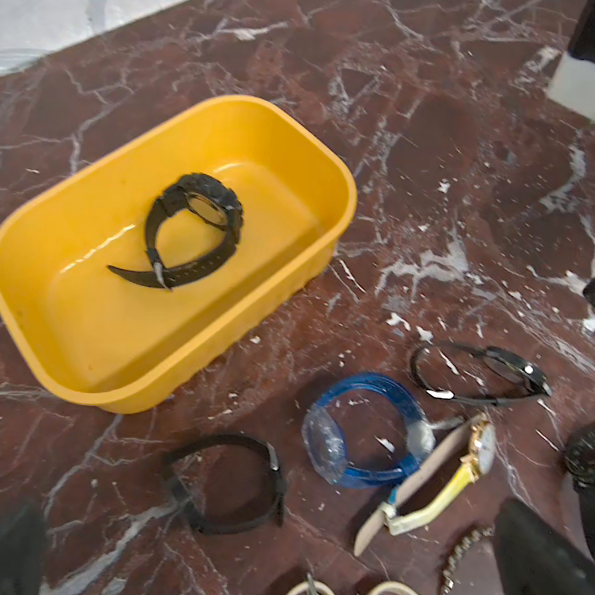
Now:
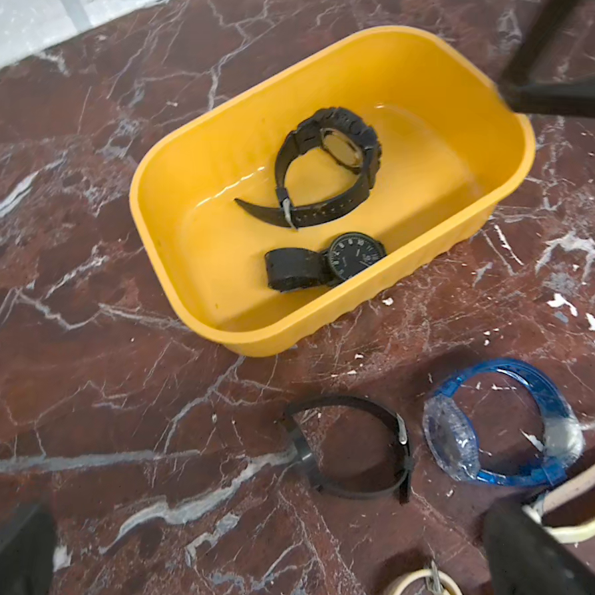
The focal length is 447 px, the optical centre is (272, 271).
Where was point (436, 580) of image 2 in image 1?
[313, 590]
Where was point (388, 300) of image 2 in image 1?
[255, 339]
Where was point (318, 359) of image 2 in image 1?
[195, 404]
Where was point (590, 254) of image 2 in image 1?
[415, 276]
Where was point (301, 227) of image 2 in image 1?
[174, 286]
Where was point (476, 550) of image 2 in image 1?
[349, 554]
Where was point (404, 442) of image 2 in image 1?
[276, 468]
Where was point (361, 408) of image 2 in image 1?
[238, 444]
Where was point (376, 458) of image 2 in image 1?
[254, 488]
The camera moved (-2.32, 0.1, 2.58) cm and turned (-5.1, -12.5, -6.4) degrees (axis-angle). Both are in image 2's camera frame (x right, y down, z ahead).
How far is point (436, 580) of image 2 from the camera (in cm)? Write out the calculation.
In image 1: (313, 590)
Lens distortion: small, but non-square pixels can throw off triangulation
Estimated depth ≈ 22.4 cm
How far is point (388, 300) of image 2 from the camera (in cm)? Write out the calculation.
In image 1: (255, 339)
Lens distortion: small
Corrected for the turn = (255, 339) rotated by (5.1, 12.5, 6.4) degrees = (348, 302)
Shift in x = 348 - 388 = -40 px
Pixels from centre = 348 - 272 = 76 px
Depth = (focal length × move right - pixels from centre × move ahead) / shift = (447 × (-2.32) - 76 × 2.58) / (-40) = (-1037.04 - 196.08) / (-40) = -1233.12 / (-40) = 30.8 cm
